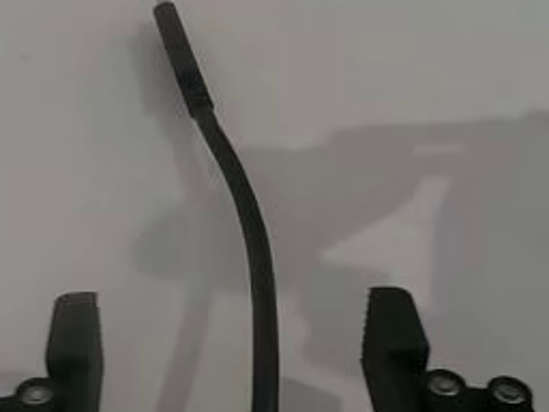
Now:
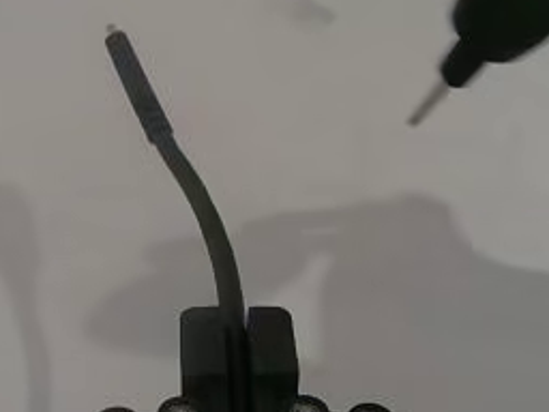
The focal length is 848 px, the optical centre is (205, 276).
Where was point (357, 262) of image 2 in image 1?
[477, 190]
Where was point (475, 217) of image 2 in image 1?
out of view
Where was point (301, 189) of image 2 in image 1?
[411, 101]
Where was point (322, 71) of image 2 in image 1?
out of view
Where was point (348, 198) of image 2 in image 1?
[468, 113]
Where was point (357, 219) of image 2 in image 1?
[478, 139]
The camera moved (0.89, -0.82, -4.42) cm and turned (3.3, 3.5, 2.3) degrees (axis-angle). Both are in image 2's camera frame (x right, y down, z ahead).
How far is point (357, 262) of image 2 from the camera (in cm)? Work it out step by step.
In image 1: (477, 190)
Lens distortion: small
Corrected for the turn = (477, 190) rotated by (-3.3, -3.5, -2.3) degrees = (417, 231)
Shift in x = 417 - 357 = 60 px
Pixels from centre = 417 - 205 = 212 px
Depth = (focal length * move right - pixels from centre * move ahead) / shift = (848 * 0.89 - 212 * (-4.42)) / 60 = (754.72 - (-937.04)) / 60 = 1691.76 / 60 = 28.2 cm
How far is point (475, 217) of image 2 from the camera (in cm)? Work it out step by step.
In image 1: out of view, so can't triangulate
Depth: about 28.7 cm
